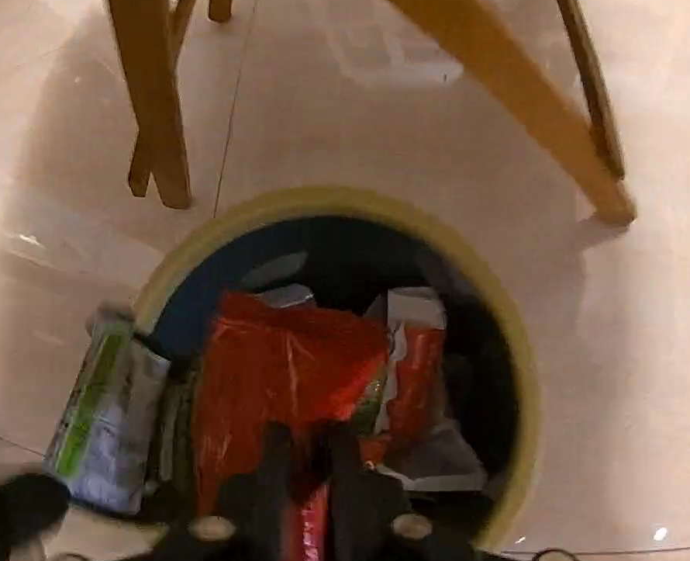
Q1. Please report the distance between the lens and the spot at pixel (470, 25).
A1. About 8.1in.

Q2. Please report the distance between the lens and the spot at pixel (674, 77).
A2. About 17.5in.

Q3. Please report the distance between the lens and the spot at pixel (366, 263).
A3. About 12.0in.

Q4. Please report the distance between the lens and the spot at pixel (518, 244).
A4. About 17.7in.

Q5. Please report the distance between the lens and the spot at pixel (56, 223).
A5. About 25.1in.

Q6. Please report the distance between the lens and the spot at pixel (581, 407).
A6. About 15.6in.

